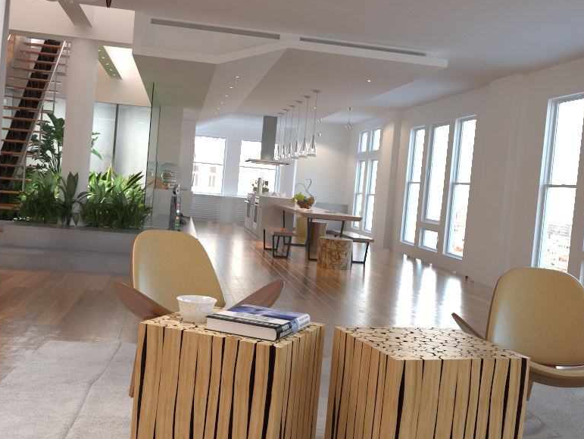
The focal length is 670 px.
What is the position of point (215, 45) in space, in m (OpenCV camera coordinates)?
(-0.82, -1.85, 7.16)

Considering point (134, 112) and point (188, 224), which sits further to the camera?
point (134, 112)

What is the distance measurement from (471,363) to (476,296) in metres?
5.49

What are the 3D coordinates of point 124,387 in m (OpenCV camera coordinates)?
(-0.81, 0.81, 3.24)

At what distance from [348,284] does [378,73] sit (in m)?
2.62

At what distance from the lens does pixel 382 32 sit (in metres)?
6.87

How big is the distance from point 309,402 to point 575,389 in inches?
81.0

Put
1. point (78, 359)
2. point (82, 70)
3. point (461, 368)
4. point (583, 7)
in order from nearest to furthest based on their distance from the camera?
1. point (461, 368)
2. point (78, 359)
3. point (583, 7)
4. point (82, 70)

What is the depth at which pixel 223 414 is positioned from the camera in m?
2.30

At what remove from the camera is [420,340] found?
2539 mm

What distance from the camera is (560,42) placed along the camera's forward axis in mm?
6629

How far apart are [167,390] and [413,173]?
34.7 ft

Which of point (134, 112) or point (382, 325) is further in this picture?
point (134, 112)

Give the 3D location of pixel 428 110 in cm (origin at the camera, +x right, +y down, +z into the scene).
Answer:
(237, -190, 1167)

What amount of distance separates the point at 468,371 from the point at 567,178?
5.87 m

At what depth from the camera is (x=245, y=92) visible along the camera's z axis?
35.2 ft

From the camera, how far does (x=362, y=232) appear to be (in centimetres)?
1516

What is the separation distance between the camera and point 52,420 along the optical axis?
277 centimetres

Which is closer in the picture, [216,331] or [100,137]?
[216,331]

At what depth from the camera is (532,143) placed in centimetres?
811

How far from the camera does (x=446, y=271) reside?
32.7 feet

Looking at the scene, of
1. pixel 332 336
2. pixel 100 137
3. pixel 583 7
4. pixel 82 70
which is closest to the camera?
pixel 332 336

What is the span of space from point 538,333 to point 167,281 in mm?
1990
